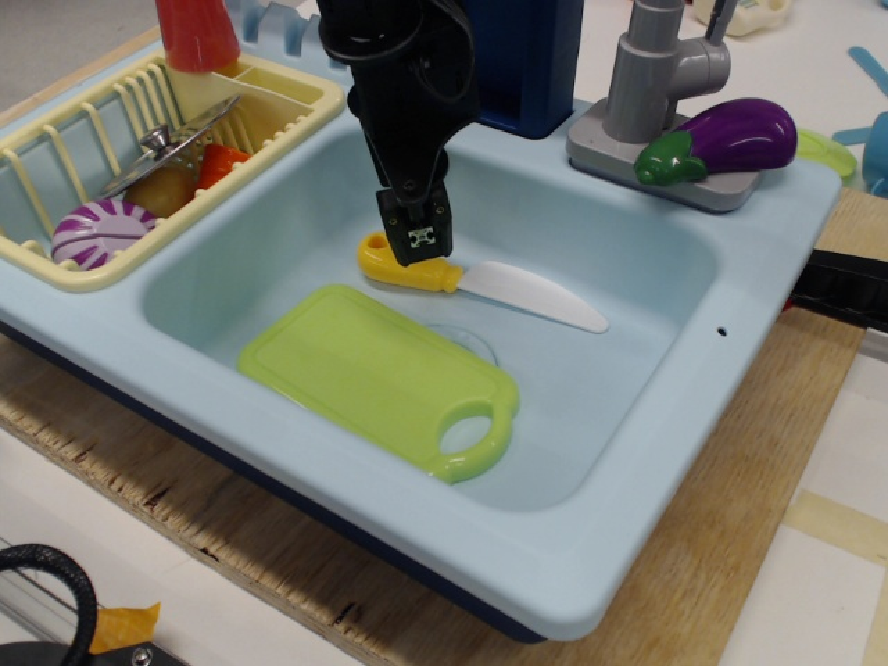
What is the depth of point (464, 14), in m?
0.310
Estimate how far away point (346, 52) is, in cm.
30.4
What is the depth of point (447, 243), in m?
0.370
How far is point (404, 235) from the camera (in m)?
0.355
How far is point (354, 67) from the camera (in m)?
0.305
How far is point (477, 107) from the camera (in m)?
0.340
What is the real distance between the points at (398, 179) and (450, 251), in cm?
5.8
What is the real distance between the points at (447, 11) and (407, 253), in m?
0.109
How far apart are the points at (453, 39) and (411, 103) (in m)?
0.032
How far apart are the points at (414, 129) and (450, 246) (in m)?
0.057
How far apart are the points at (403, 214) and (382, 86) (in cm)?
5.1
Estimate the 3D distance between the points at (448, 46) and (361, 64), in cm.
3.3
